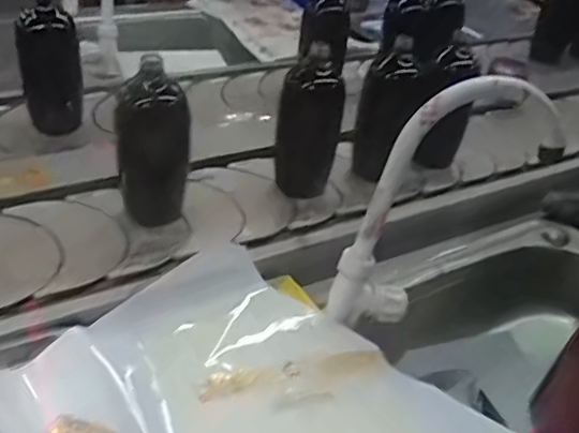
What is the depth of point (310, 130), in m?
0.778
